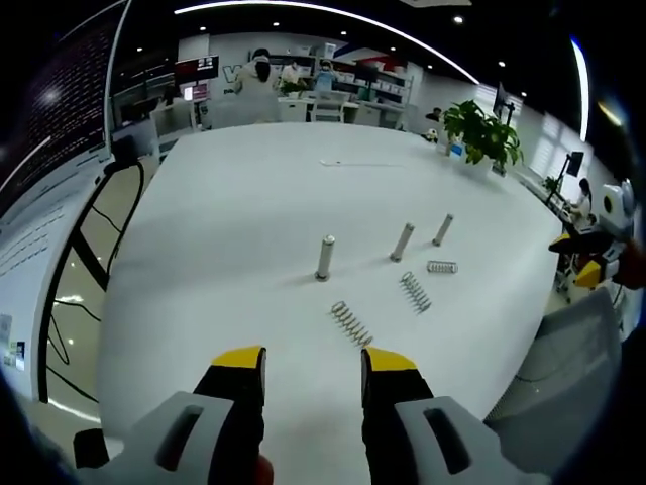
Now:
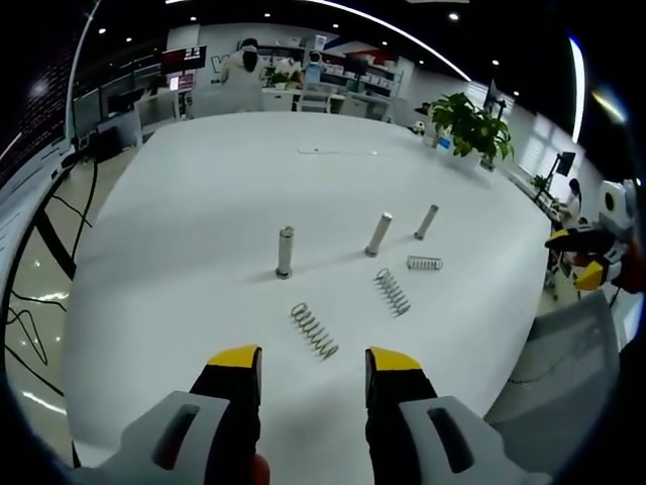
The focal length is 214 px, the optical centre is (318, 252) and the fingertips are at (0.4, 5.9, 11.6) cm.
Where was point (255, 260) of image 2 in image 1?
[290, 267]
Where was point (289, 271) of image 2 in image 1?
[327, 274]
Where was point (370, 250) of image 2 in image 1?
[395, 255]
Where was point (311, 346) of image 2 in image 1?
[350, 337]
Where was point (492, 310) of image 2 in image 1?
[502, 309]
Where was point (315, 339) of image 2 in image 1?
[354, 331]
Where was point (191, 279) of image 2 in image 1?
[232, 283]
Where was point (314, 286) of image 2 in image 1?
[348, 287]
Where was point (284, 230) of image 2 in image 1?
[326, 238]
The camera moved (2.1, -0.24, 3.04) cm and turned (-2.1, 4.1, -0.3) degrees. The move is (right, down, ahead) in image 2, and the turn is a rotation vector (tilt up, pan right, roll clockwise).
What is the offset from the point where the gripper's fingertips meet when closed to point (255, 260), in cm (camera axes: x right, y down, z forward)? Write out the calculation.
Match in image 1: (290, 267)
Lens distortion: too large to triangulate
Depth by eye ≈ 22.5 cm
Right of the camera = (x − centre x) × depth / focal length = (255 − 318) × 22.5 / 214 = -6.6 cm
Down from the camera = (y − centre y) × depth / focal length = (260 − 252) × 22.5 / 214 = 0.8 cm
Offset = (right, down, depth) − fingertips = (-6.6, 0.8, 22.5) − (0.4, 5.9, 11.6) = (-7.0, -5.1, 10.9) cm
Is that point where the fingertips would close? no
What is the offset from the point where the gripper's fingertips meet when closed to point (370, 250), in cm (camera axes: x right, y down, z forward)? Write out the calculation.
Match in image 1: (395, 255)
Lens distortion: small
Without the rotation = (395, 255) rotated by (2.1, -4.1, 0.3) degrees = (378, 248)
Disparity in x = 378 − 370 = 8 px, too small to triangulate
Depth by eye ≈ 25.2 cm
Right of the camera ≈ 6.4 cm
Down from the camera ≈ -0.2 cm
Offset = (right, down, depth) − fingertips = (6.4, -0.2, 25.2) − (0.4, 5.9, 11.6) = (6.0, -6.1, 13.6) cm
Is that point where the fingertips would close? no
